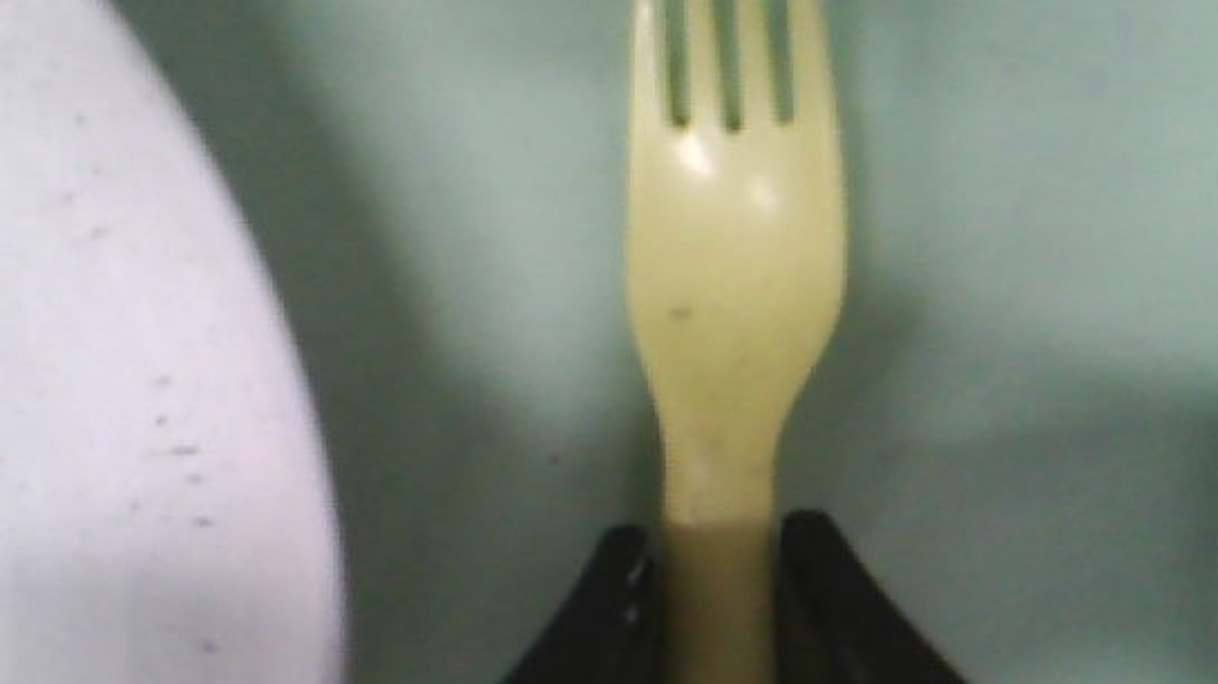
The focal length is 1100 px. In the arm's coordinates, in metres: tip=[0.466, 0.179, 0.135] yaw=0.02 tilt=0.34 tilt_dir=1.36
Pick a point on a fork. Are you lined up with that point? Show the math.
Fork: pixel (738, 184)
Going straight down, the gripper lands at: (736, 607)
Offset right in the image ≈ 0.002 m
Offset up in the image ≈ 0.044 m
Image right, in the arm's axes = (cos(yaw), sin(yaw)) = (cos(0.02), sin(0.02)) = (1.000, 0.020)
Image up, in the arm's axes = (-sin(yaw), cos(yaw)) = (-0.020, 1.000)
Move = offset right * image right + offset up * image up = 0.002 * (1.000, 0.020) + 0.044 * (-0.020, 1.000) = (0.001, 0.044) m
Target = tip + move = (0.466, 0.179) + (0.001, 0.044) = (0.467, 0.223) m
Length of the move = sqrt(0.001^2 + 0.044^2) = 0.044 m
Lined up (within 0.02 m)? 0.044 >= 0.02, so no
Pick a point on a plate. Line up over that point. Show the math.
Plate: pixel (170, 597)
Going straight down, the gripper lands at: (736, 607)
Offset right in the image ≈ -0.059 m
Offset up in the image ≈ 0.002 m
Image right, in the arm's axes = (cos(yaw), sin(yaw)) = (cos(0.02), sin(0.02)) = (1.000, 0.020)
Image up, in the arm's axes = (-sin(yaw), cos(yaw)) = (-0.020, 1.000)
Move = offset right * image right + offset up * image up = -0.059 * (1.000, 0.020) + 0.002 * (-0.020, 1.000) = (-0.059, 0.001) m
Target = tip + move = (0.466, 0.179) + (-0.059, 0.001) = (0.407, 0.180) m
Length of the move = sqrt((-0.059)^2 + 0.001^2) = 0.059 m
Lined up to begin with (within 0.02 m)? 0.059 >= 0.02, so no
